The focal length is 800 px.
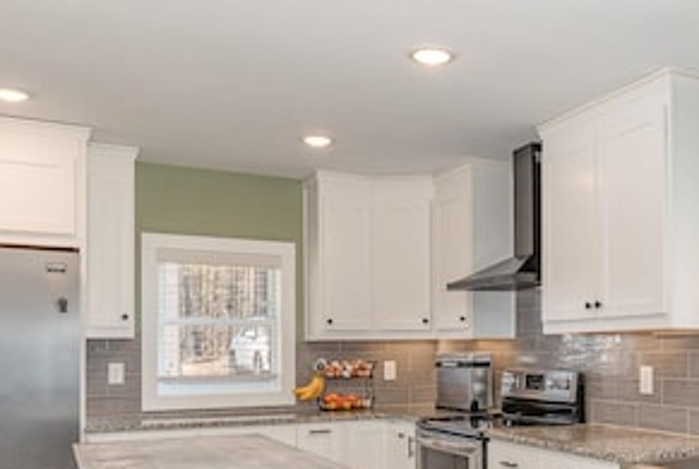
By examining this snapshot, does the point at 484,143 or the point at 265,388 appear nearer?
the point at 484,143

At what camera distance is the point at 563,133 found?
376cm

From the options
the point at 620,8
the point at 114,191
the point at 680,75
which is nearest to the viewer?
the point at 620,8

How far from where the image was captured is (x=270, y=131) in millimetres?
4348

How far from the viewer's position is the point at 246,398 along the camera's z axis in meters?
5.15

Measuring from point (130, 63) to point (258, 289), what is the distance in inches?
84.1

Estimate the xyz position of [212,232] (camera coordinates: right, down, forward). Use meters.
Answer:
(-0.80, 0.00, 5.24)

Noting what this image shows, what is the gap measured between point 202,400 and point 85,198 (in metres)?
1.38

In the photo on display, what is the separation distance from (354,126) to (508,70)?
1.10m

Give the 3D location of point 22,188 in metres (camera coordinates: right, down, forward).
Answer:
(-1.52, -0.19, 4.30)

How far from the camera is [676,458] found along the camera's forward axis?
2.76 metres

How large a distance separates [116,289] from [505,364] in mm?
2230

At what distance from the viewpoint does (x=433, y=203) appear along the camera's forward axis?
5171 millimetres

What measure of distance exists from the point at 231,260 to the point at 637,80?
2876mm

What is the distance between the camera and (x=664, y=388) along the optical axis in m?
3.38

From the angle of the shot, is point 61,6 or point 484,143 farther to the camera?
point 484,143

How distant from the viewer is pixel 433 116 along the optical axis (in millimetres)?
3950

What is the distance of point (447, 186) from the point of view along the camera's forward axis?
502 centimetres

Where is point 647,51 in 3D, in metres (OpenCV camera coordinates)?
(1.12, -0.69, 2.95)

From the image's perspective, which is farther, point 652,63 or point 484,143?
point 484,143

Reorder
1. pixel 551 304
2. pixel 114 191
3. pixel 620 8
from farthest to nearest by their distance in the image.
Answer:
pixel 114 191 > pixel 551 304 > pixel 620 8

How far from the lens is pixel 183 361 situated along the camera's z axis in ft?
16.7

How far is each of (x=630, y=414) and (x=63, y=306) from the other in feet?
8.92
